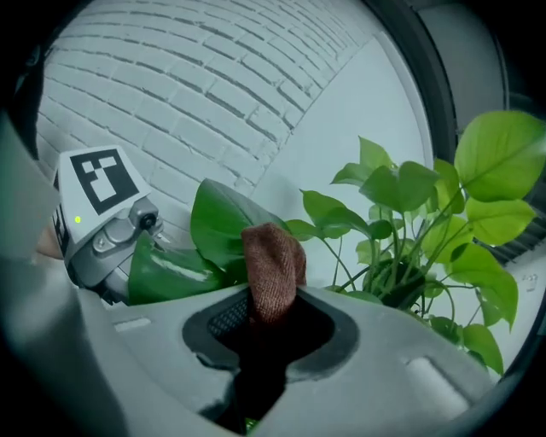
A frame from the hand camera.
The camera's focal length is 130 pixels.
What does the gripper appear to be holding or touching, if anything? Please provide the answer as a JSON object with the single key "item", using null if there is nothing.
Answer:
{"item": "reddish-brown fabric"}
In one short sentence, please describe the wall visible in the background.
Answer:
The background includes a pale wall of painted brick.
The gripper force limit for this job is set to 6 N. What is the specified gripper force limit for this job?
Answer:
6 N
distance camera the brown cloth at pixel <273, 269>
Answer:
8.6 cm
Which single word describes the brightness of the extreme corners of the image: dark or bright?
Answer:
Dark
